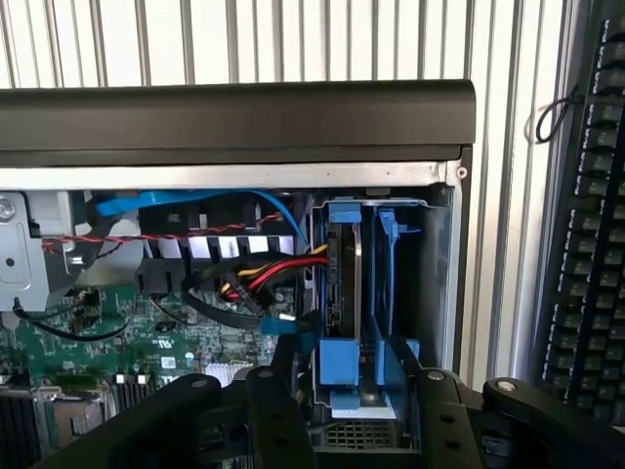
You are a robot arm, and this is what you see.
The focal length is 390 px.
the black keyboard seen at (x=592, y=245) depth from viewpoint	32 cm
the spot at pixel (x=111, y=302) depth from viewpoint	36 cm
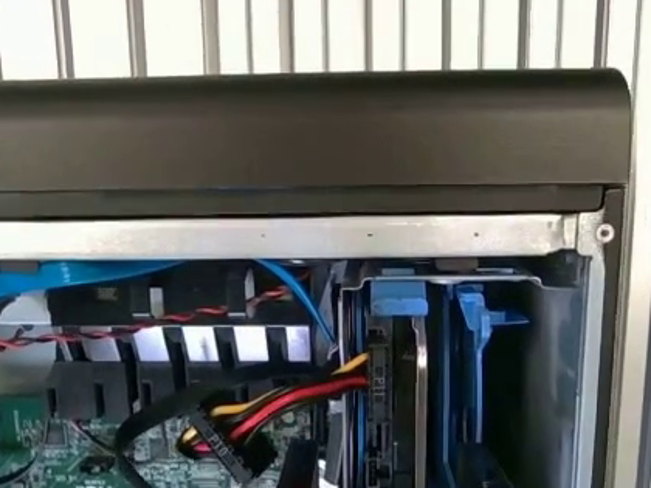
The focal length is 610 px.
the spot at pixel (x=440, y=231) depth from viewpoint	16 cm
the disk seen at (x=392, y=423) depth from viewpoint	19 cm
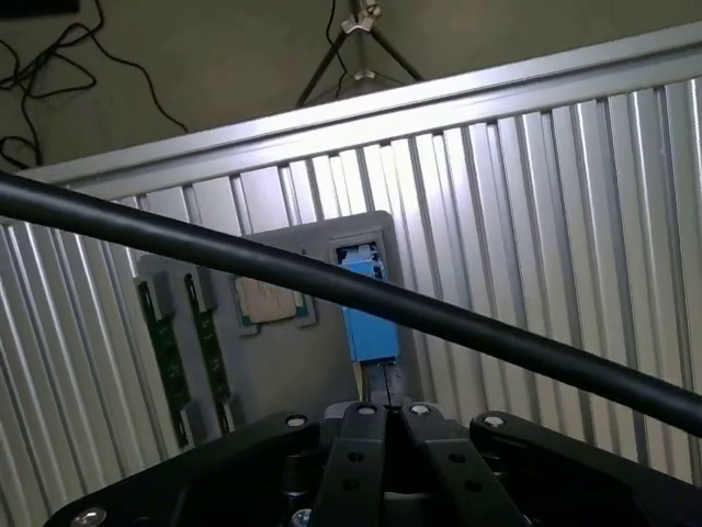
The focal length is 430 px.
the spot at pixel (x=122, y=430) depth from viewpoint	37 cm
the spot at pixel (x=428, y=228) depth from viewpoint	33 cm
